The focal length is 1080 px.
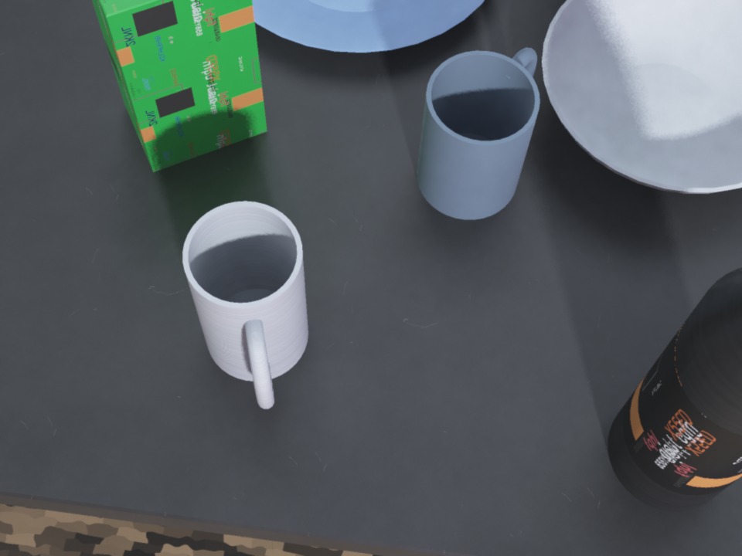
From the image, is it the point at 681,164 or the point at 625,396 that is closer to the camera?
the point at 625,396

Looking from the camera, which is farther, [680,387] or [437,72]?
[437,72]

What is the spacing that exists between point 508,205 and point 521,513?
213 millimetres

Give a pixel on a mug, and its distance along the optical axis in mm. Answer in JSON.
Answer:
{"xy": [478, 113], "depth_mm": 741}

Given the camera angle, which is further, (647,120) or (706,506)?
(647,120)

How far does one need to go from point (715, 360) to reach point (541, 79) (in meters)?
0.351

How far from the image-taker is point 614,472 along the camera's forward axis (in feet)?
2.180

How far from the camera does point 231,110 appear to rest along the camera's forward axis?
2.379 ft

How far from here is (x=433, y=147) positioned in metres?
0.685

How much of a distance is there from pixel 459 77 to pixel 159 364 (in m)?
0.267

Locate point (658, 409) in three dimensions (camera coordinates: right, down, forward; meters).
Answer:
(0.151, 0.069, 0.568)

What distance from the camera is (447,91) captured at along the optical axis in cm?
70.9

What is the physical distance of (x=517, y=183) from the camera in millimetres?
742

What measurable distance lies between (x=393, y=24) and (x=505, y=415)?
0.304 metres

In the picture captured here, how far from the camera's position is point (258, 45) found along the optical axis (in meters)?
0.798

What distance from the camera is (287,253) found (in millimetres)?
641

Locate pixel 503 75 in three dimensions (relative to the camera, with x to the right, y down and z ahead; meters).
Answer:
(0.085, -0.130, 0.695)

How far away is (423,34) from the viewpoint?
782 millimetres
